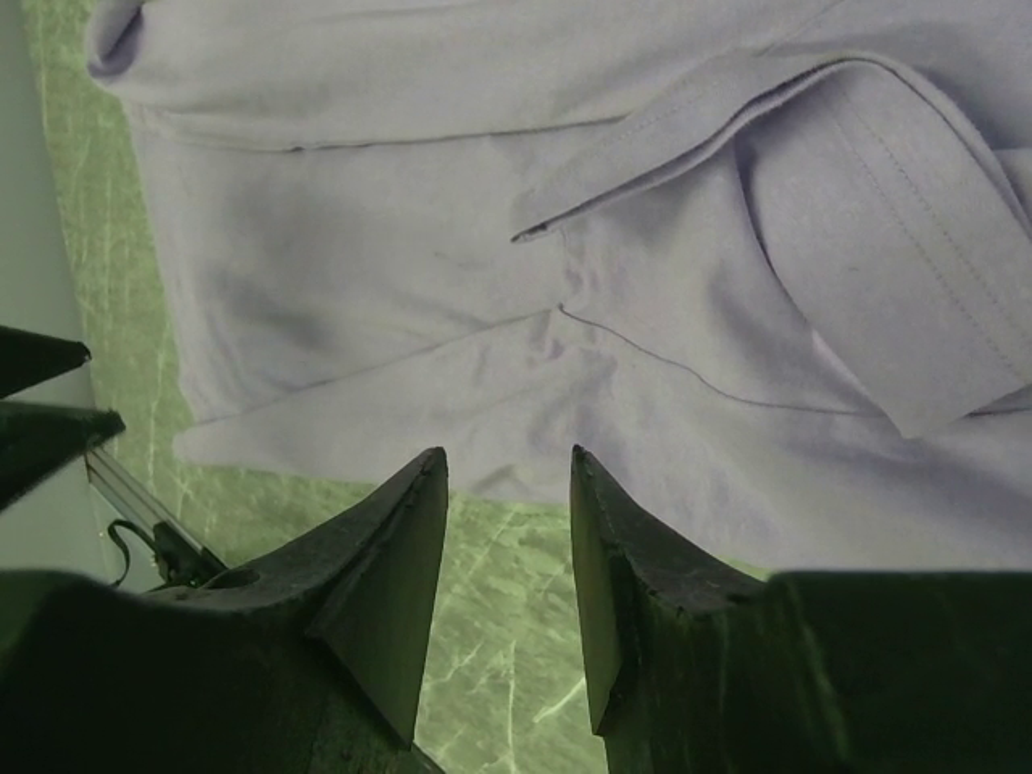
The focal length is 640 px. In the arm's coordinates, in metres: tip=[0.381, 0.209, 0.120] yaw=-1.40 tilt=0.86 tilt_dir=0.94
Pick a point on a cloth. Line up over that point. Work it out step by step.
Cloth: at (758, 294)
Going straight down, the gripper lands at: (684, 377)
Gap right in the image ≈ 0.026 m
Gap up in the image ≈ 0.032 m
Image right, in the arm's axes = (cos(yaw), sin(yaw)) = (cos(-1.40), sin(-1.40)) = (0.170, -0.985)
Image up, in the arm's axes = (-sin(yaw), cos(yaw)) = (0.985, 0.170)
Move = gap right × image right + gap up × image up = 0.026 × (0.170, -0.985) + 0.032 × (0.985, 0.170) = (0.036, -0.020) m
Goal = tip + move = (0.381, 0.209) + (0.036, -0.020) = (0.417, 0.189) m
Length of the move = √(0.036² + (-0.020)²) = 0.041 m
Already lined up (within 0.02 m)? 0.041 ≥ 0.02, so no
